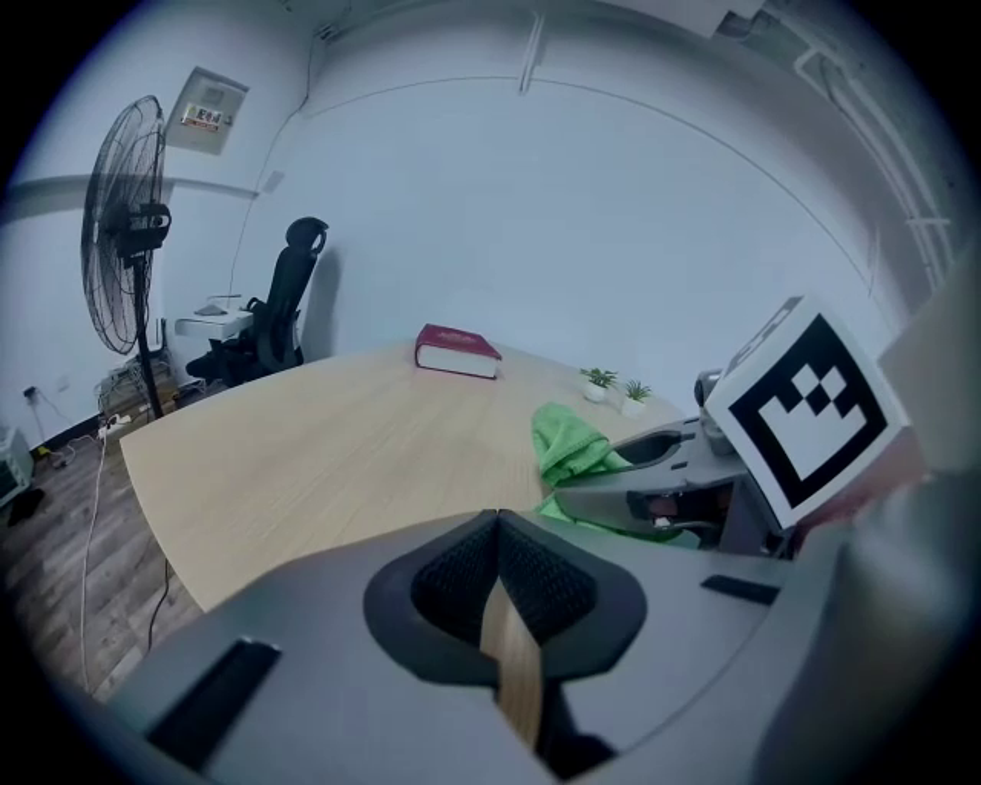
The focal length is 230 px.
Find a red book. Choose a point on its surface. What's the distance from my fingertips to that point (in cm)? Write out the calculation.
Where the fingertips would meet: at (511, 501), depth ≈ 11.0 cm
Red book: at (451, 350), depth ≈ 44.7 cm
Forward = object depth - fingertip depth = 44.7 - 11.0 = 33.7 cm
Right of the fingertips ≈ -9.5 cm
Down from the fingertips ≈ -14.1 cm
Distance = sqrt(forward^2 + right^2 + down^2) = sqrt(33.7^2 + (-9.5)^2 + (-14.1)^2) = 37.7 cm
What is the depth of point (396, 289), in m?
1.057
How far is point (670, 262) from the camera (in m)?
0.760
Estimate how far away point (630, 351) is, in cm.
90.8
